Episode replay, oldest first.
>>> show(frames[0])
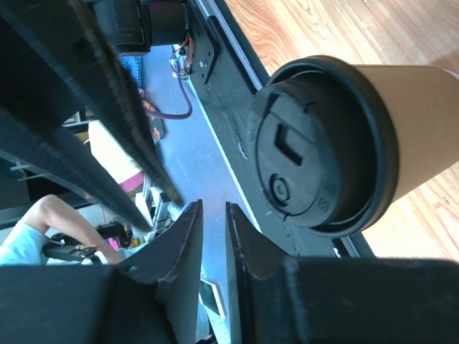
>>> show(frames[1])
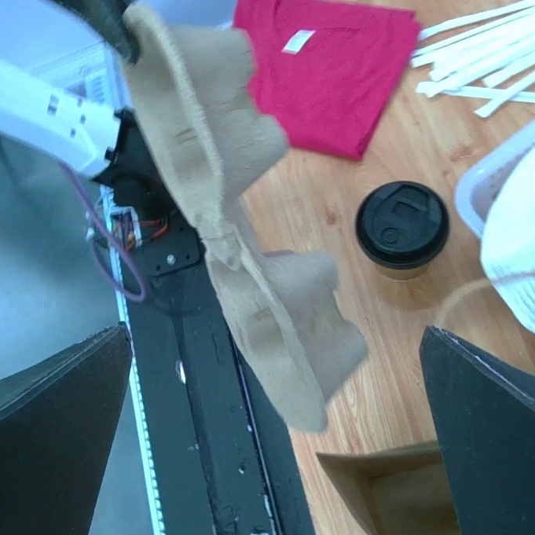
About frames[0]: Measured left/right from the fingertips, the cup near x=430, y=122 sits 9.4 centimeters to the right.
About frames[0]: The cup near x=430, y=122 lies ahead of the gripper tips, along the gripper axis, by 1.9 centimeters.
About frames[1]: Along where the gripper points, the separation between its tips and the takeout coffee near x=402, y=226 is 25.8 centimeters.
